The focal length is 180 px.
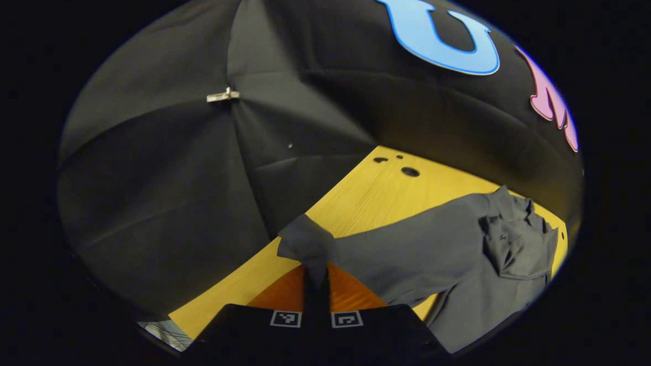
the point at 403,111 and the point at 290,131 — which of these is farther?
the point at 290,131

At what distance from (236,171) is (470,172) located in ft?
2.468

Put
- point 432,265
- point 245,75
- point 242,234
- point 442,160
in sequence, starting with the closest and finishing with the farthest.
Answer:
1. point 432,265
2. point 245,75
3. point 442,160
4. point 242,234

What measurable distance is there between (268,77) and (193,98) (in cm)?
24.4

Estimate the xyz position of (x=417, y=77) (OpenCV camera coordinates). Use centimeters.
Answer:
(23.8, -30.6, 33.0)

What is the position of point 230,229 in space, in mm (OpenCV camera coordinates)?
(-319, 178, 517)

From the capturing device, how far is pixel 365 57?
0.357m

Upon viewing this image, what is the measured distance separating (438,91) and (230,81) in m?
0.587

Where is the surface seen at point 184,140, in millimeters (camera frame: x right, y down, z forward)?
(-385, -139, 361)

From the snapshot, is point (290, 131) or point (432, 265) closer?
point (432, 265)

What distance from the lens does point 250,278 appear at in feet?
0.616

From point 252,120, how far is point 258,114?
3.0 cm

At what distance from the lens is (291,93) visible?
0.489 m

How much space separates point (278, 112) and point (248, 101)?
0.106 metres

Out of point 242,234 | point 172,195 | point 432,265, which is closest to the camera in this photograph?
point 432,265

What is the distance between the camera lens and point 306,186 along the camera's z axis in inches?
24.57

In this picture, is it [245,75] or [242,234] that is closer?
[245,75]

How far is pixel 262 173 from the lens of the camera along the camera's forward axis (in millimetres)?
550

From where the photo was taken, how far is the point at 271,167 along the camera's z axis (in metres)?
0.558

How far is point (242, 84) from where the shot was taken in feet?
1.387

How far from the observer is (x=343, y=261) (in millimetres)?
218

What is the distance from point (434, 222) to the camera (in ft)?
0.895

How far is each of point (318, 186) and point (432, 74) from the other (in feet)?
1.799
